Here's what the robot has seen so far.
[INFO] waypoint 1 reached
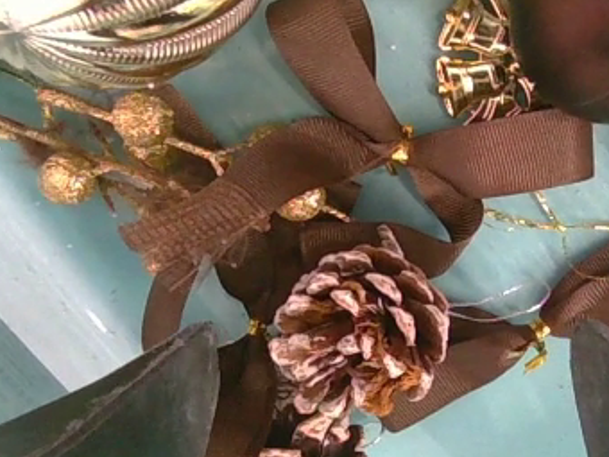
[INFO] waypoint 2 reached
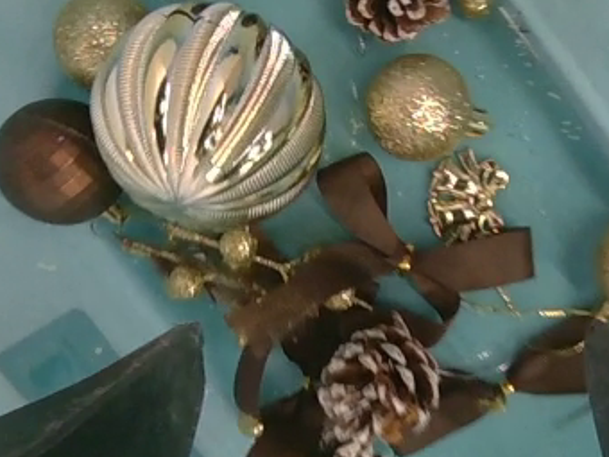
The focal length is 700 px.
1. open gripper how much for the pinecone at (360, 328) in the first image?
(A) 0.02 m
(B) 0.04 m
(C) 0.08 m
B
